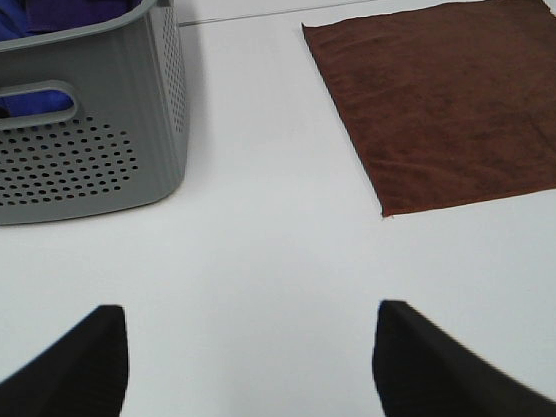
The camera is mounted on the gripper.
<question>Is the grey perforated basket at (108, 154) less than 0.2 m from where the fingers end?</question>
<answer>no</answer>
